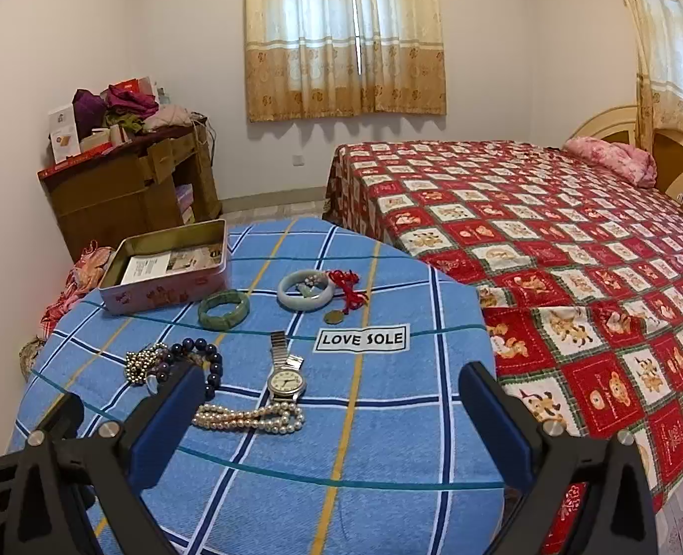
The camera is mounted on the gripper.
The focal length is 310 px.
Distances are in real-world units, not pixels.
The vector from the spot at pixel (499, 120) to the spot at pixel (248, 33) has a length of 2122 mm.
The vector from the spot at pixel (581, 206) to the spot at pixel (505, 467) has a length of 911 mm.
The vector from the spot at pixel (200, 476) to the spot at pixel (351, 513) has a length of 118 mm.
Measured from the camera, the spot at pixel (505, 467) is 66 mm away.
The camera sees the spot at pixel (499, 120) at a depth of 2128 mm.
